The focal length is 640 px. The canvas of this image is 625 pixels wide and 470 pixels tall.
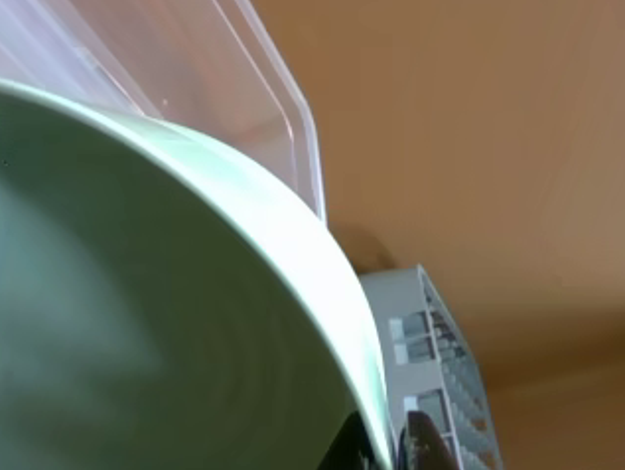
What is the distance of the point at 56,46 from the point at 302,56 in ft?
0.88

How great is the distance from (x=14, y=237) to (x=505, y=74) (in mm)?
566

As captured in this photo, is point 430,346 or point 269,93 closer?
point 269,93

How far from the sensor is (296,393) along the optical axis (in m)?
0.12

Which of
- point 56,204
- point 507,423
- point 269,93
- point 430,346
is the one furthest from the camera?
point 507,423

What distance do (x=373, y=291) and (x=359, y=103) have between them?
0.25 meters

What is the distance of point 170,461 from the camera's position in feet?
0.46

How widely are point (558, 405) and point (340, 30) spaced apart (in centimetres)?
96.3

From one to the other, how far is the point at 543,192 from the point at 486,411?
51.2 centimetres

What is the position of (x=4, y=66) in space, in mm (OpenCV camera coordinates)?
(-142, -79, 314)

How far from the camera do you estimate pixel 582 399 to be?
1.22m

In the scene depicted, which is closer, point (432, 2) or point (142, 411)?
point (142, 411)

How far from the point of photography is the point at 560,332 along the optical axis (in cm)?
110.3

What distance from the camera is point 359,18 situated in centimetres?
55.0

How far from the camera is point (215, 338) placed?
129 mm

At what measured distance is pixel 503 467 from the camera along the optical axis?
121.0 cm

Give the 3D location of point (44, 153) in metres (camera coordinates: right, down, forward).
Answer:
(-0.045, -0.014, 0.114)

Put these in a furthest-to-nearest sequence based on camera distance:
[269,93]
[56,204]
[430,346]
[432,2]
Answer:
[430,346] → [432,2] → [269,93] → [56,204]

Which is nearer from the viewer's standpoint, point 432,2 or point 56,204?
point 56,204

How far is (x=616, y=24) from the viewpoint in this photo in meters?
0.57

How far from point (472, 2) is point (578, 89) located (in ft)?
0.57

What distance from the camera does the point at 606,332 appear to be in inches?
44.38

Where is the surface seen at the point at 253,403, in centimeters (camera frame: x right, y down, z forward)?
(-1.1, 3.3, 13.0)
